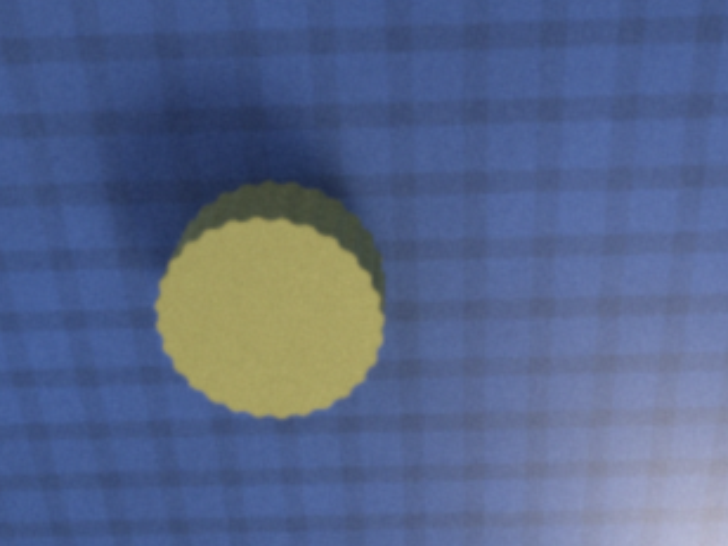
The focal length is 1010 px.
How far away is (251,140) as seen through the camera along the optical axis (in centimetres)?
23.8

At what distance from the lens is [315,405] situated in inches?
9.55

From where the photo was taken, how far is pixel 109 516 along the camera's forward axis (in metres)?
0.288

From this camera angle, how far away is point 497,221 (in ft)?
0.800

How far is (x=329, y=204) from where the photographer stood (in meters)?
0.240

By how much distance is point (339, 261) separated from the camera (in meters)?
0.226

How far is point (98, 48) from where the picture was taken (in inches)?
9.05

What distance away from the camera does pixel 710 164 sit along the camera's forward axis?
23.6 centimetres

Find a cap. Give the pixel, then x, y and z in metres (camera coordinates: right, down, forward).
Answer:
(273, 301), at (-0.021, 0.007, 0.231)
